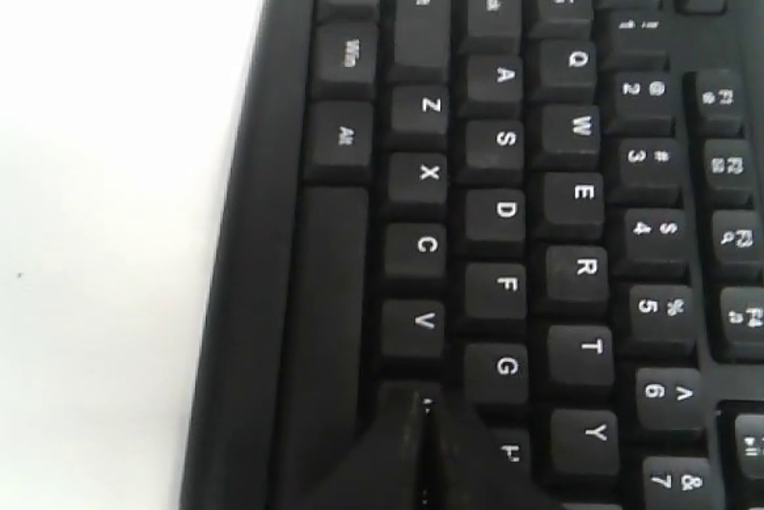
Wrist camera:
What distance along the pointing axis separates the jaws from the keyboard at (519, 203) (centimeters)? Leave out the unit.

5.2

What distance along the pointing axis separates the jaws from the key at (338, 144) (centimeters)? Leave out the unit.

6.3

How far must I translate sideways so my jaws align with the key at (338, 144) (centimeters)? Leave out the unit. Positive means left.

2.1

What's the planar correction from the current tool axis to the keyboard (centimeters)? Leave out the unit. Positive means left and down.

(-2.3, -3.8)

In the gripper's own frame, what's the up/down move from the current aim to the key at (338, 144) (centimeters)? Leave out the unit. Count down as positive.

-5.1

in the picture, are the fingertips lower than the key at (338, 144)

yes

